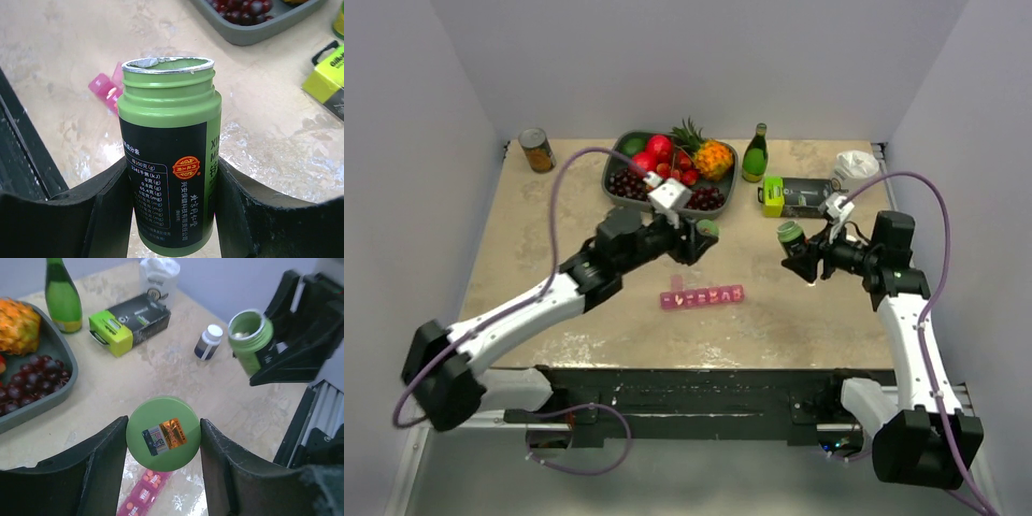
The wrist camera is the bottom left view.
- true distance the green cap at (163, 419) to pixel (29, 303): 44.3 centimetres
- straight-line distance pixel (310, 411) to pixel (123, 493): 51.3 centimetres
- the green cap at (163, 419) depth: 13.3 centimetres
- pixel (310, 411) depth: 56.2 centimetres
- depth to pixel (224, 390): 52.1 centimetres
